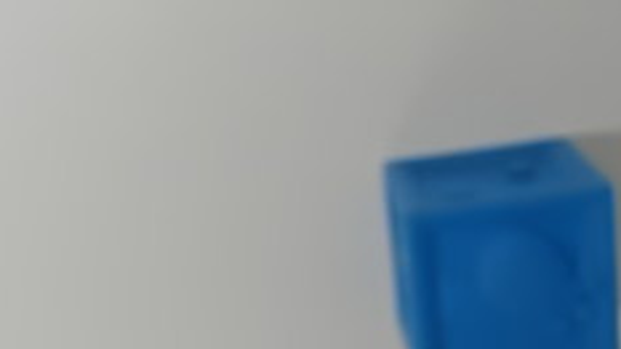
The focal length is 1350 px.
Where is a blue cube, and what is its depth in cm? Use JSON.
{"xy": [502, 233], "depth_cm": 35.7}
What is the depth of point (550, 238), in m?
0.36
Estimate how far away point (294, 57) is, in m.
0.39
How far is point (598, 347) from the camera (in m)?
0.37
